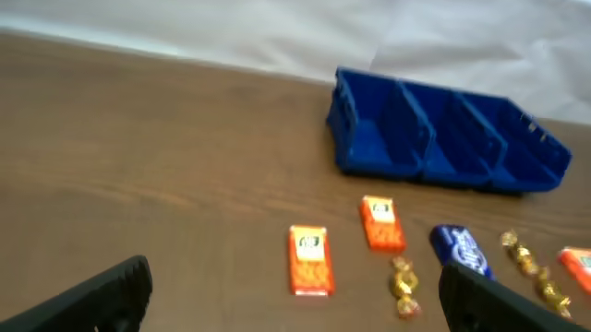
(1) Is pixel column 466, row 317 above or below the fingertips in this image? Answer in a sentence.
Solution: In the image, pixel column 466, row 317 is below the fingertips.
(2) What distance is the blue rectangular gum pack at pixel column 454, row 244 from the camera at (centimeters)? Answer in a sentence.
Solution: The z-distance from the camera to the blue rectangular gum pack at pixel column 454, row 244 is 30.6 centimetres.
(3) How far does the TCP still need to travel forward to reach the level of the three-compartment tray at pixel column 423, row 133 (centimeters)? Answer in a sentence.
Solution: Only counting the approach direction, the three-compartment tray at pixel column 423, row 133 is forward of the fingertip plane by 28.6 centimetres.
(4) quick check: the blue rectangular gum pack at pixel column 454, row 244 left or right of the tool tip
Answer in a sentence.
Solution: Relative to the end effector, the blue rectangular gum pack at pixel column 454, row 244 falls on the right.
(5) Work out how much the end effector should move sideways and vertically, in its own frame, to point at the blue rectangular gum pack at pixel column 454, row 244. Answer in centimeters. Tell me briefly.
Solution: Move the gripper 15.9 centimetres right and 13.4 centimetres down.
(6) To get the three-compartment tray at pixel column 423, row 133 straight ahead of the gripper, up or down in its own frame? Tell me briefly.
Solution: It's down in the gripper's frame.
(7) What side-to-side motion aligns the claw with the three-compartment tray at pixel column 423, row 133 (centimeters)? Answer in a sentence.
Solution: With respect to the gripper tips, the lateral displacement of the three-compartment tray at pixel column 423, row 133 is 14.7 centimetres right.
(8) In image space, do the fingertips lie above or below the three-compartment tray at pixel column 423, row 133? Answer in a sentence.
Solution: The fingertips appear below the three-compartment tray at pixel column 423, row 133 in the picture.
